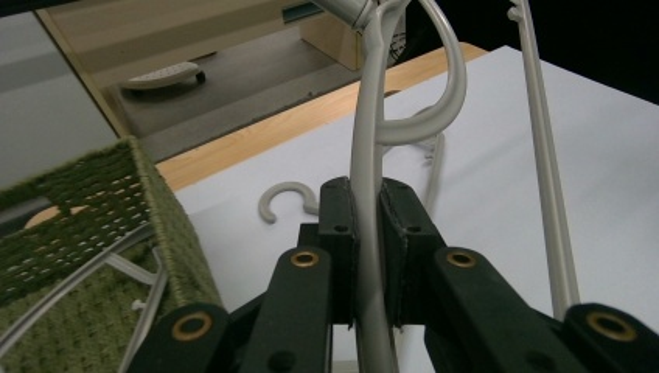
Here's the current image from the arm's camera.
### Say which is nearer to the lens: pixel (345, 143) or pixel (299, 336).
pixel (299, 336)

### Estimate the distance from the camera to pixel (114, 129). Use cm.
130.5 centimetres

### Any idea how far pixel (345, 143) is from pixel (8, 69)? Use cm.
117.6 centimetres

### Estimate how far from the lens pixel (597, 174) is. Use cm.
38.9 centimetres

### what depth is pixel (628, 108) at
Use cm.
46.4 centimetres

### From where this photo was taken, how far away is pixel (95, 352)? Use cm.
28.2 centimetres

